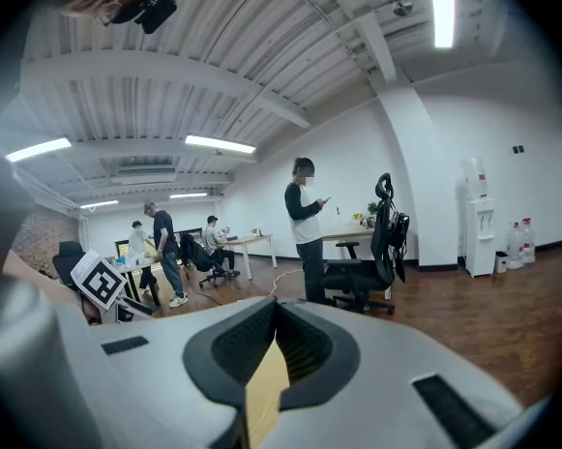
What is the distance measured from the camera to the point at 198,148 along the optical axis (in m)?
2.435

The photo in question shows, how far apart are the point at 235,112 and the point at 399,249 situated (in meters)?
2.711

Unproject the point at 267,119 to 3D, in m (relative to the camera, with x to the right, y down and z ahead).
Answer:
(-0.227, -1.870, 2.291)

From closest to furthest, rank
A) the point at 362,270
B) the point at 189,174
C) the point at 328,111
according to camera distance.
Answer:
the point at 362,270 < the point at 328,111 < the point at 189,174

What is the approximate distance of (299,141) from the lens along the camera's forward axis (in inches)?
100.08

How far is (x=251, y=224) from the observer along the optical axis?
3.888 m

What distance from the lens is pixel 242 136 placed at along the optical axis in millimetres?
2671

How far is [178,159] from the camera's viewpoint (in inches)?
110.04

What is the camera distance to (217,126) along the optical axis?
2.163 meters

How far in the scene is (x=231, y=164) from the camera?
12.320 ft

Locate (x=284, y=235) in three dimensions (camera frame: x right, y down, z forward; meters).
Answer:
(0.083, 0.238, 3.123)

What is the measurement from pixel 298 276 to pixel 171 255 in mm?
1888

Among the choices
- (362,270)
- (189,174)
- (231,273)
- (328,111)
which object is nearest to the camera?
(362,270)

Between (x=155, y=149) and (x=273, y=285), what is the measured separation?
2.988 m

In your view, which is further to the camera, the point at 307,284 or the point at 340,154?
the point at 340,154

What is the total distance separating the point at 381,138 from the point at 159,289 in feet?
14.682

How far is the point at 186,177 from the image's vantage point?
3522 millimetres

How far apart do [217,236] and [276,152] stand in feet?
6.796

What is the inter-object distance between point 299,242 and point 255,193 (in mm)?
2658

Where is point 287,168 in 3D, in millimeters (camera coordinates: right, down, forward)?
(139, -1110, 2832)

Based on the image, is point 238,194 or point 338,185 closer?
point 338,185

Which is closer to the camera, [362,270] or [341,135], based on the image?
[362,270]

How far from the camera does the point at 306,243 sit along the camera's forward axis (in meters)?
1.207
